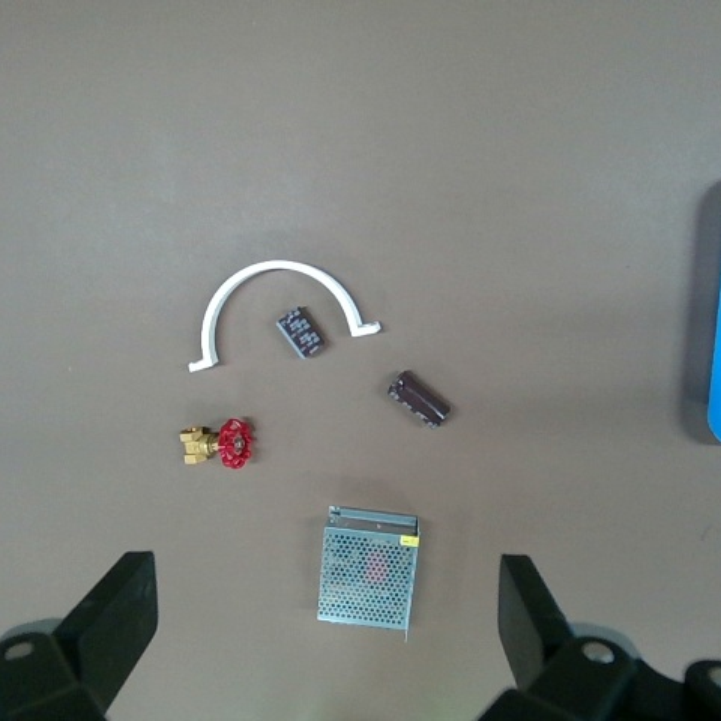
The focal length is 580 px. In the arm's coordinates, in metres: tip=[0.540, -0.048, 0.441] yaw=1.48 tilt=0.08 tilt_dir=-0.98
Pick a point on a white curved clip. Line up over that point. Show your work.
White curved clip: at (356, 329)
Spot straight below the gripper: (382, 365)
Error right in the image: about -0.024 m
Error up in the image: about 0.039 m
Image right, in the arm's axes = (cos(yaw), sin(yaw)) = (cos(1.48), sin(1.48)) = (0.091, 0.996)
Image up, in the arm's axes = (-sin(yaw), cos(yaw)) = (-0.996, 0.091)
Move = error right * image right + error up * image up = -0.024 * (0.091, 0.996) + 0.039 * (-0.996, 0.091) = (-0.041, -0.020) m
Goal = tip + move = (0.540, -0.048) + (-0.041, -0.020) = (0.499, -0.068) m
Length of the move = sqrt((-0.041)^2 + (-0.020)^2) = 0.046 m
Lined up before the move (within 0.02 m)? 0.046 >= 0.02, so no
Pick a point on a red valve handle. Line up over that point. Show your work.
Red valve handle: at (233, 434)
Spot straight below the gripper: (382, 365)
Error right in the image: about -0.152 m
Error up in the image: about -0.066 m
Image right, in the arm's axes = (cos(yaw), sin(yaw)) = (cos(1.48), sin(1.48)) = (0.091, 0.996)
Image up, in the arm's axes = (-sin(yaw), cos(yaw)) = (-0.996, 0.091)
Move = error right * image right + error up * image up = -0.152 * (0.091, 0.996) + (-0.066) * (-0.996, 0.091) = (0.052, -0.157) m
Goal = tip + move = (0.540, -0.048) + (0.052, -0.157) = (0.592, -0.205) m
Length of the move = sqrt(0.052^2 + (-0.157)^2) = 0.165 m
Lined up before the move (within 0.02 m)? 0.165 >= 0.02, so no
